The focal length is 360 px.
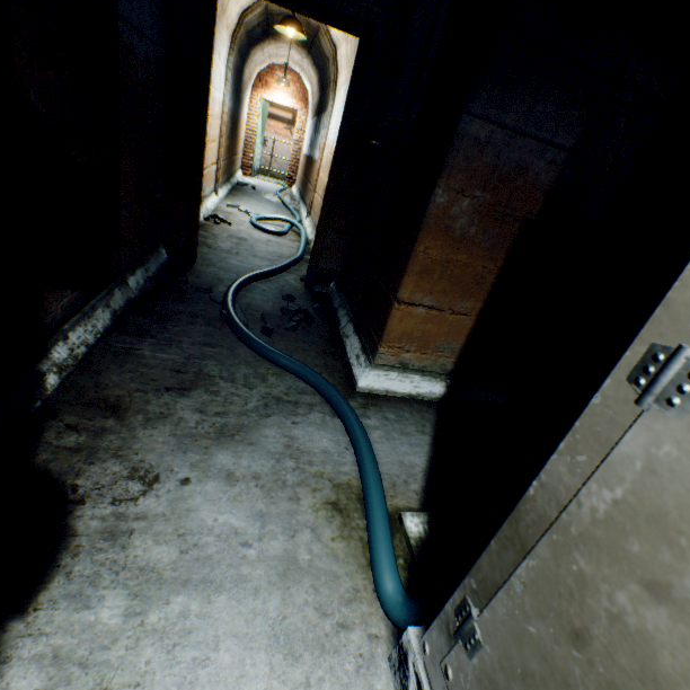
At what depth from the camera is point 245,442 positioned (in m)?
1.68

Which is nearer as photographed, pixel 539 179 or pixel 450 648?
pixel 450 648

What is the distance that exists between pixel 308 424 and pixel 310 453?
0.21m

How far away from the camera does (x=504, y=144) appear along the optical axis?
182 cm

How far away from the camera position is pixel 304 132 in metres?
10.8

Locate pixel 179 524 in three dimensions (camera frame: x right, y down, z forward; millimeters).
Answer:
(-583, 634, 1269)

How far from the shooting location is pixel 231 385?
203 centimetres

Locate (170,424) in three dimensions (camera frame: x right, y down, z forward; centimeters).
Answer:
(-80, 37, 166)

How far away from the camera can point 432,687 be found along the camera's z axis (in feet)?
2.82

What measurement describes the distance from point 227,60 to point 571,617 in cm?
706

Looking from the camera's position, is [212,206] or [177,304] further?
[212,206]

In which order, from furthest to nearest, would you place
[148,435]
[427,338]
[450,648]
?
[427,338], [148,435], [450,648]

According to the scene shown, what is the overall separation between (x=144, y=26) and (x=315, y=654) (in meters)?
3.29

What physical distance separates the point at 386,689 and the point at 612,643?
814 millimetres

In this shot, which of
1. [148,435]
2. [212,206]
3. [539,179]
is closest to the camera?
[148,435]

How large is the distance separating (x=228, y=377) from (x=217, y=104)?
4.91 m

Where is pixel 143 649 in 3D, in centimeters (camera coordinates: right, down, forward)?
(-54, 81, 95)

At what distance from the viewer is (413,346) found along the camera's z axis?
233 centimetres

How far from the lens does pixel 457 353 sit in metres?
2.42

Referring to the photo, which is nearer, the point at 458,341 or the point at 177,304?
the point at 458,341

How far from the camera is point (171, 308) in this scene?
8.59ft

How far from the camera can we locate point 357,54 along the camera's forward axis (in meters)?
2.90

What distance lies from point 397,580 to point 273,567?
42cm
